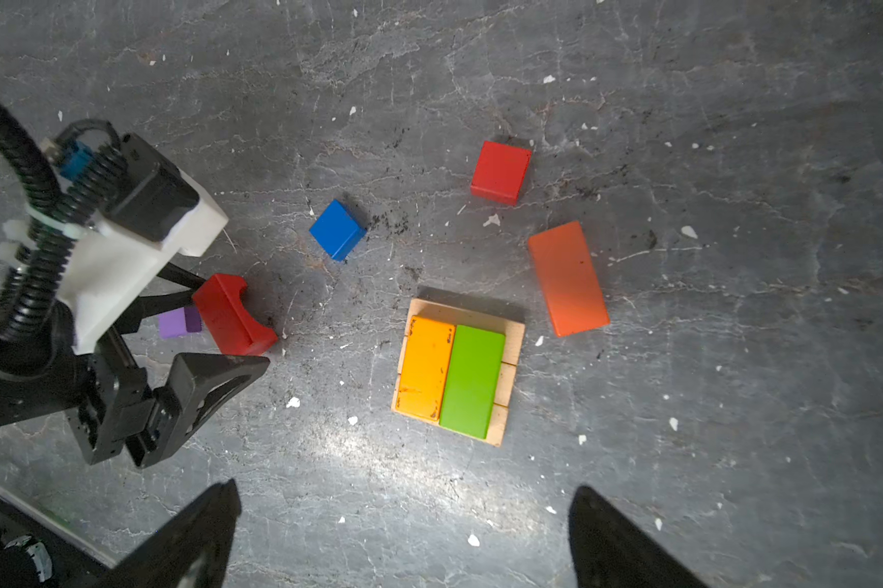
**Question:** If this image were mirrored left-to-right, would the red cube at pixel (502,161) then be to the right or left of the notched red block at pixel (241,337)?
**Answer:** left

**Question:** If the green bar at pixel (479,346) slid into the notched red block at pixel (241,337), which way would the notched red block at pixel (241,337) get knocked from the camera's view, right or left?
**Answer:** left

